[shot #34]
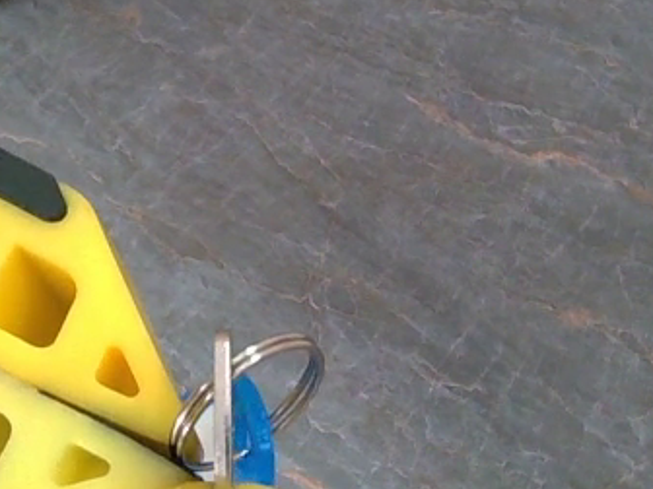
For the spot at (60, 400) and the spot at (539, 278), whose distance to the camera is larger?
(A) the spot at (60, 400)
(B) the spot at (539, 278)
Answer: B
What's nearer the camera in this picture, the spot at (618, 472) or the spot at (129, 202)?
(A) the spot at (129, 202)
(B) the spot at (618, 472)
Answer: B
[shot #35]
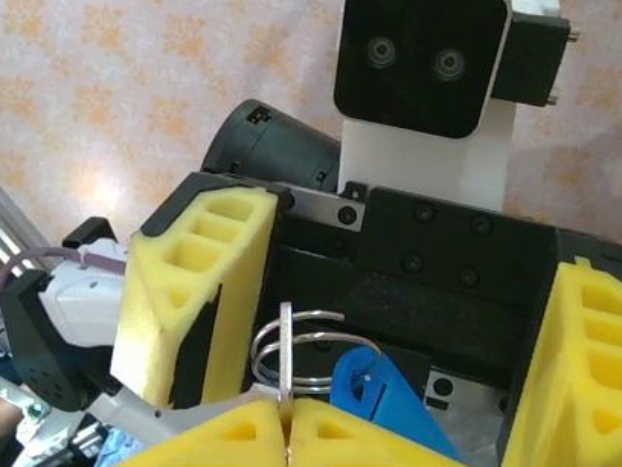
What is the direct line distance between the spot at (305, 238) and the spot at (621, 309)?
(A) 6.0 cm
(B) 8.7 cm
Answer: B
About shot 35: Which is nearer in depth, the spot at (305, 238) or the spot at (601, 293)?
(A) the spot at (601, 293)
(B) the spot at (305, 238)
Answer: A
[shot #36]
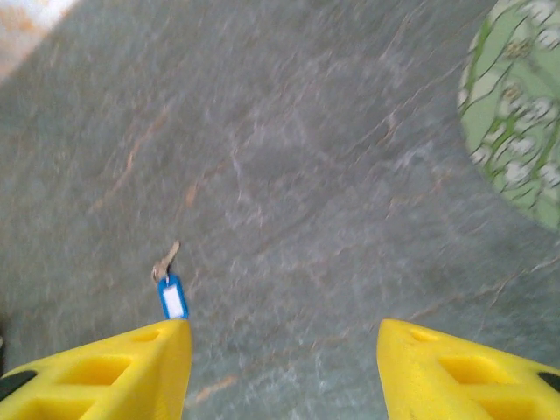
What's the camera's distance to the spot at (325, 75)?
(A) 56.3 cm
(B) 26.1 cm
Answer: B
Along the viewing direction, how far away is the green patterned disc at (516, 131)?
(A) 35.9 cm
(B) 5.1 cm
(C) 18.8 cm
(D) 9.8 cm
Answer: C
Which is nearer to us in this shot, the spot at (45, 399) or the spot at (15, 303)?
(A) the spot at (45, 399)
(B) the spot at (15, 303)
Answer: A
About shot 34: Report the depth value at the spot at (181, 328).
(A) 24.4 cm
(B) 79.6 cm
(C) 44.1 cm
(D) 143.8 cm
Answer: C
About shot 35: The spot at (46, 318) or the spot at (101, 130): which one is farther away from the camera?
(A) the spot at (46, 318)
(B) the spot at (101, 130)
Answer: B
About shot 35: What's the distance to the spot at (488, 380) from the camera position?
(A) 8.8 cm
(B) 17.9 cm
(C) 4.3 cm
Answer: B
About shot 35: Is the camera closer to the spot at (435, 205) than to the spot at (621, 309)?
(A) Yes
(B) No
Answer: B
